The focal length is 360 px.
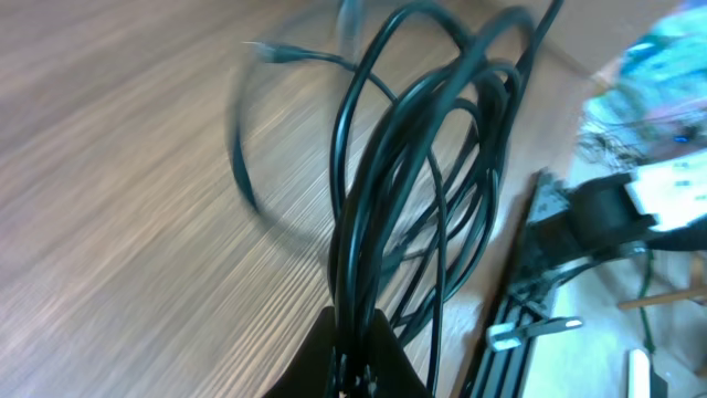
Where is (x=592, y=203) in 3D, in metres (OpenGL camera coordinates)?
(0.255, -0.004, -0.380)

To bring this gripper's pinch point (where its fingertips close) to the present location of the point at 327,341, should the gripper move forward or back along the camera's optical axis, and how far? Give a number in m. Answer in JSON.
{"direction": "back", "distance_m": 0.020}

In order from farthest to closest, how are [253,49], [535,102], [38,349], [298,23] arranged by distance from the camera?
[535,102] → [298,23] → [253,49] → [38,349]

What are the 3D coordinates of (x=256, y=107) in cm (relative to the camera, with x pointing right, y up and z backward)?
(-12.3, 11.6, -45.0)

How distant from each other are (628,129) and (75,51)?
278.4 centimetres

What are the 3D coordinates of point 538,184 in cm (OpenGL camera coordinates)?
(28.4, 2.4, -55.1)

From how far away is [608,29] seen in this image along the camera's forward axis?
717mm

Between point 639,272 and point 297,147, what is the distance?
2.251 meters

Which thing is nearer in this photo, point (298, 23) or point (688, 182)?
point (688, 182)

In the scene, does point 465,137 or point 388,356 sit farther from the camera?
point 465,137

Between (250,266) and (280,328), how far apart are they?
2.70 inches

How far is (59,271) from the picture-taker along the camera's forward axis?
0.307 m

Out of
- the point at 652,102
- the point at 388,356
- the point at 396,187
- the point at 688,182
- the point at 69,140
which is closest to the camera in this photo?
the point at 388,356

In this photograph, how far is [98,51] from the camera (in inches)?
16.03

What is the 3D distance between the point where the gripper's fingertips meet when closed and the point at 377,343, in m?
0.023

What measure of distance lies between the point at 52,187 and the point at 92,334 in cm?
14.4

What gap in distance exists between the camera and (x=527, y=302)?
0.438 m

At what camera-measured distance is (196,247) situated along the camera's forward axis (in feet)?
1.163

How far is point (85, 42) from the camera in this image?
406 mm

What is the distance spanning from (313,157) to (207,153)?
0.123 meters

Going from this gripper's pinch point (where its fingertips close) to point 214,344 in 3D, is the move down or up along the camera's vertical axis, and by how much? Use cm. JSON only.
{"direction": "down", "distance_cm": 9.8}

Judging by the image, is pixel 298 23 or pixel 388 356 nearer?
pixel 388 356

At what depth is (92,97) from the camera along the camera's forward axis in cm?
38.2

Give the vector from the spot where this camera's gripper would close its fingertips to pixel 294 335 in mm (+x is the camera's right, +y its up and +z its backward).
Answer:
(-58, -100, -257)

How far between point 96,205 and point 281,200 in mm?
177

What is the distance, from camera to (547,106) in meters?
0.680

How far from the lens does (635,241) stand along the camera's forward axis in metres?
0.358
